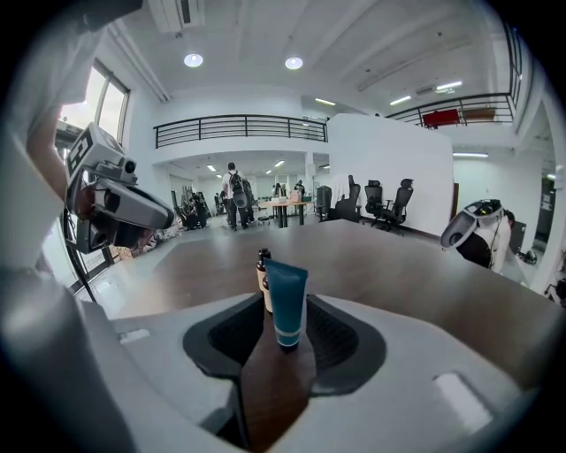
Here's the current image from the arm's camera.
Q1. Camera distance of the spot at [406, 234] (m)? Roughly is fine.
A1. About 2.19 metres.

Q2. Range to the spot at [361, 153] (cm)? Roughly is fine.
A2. About 315 centimetres.

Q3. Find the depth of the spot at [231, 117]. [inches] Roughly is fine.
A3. About 127 inches.

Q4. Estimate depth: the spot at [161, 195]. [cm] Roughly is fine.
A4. About 328 centimetres.

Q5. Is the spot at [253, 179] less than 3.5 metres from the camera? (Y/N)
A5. N.

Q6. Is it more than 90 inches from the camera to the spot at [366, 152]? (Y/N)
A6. Y.

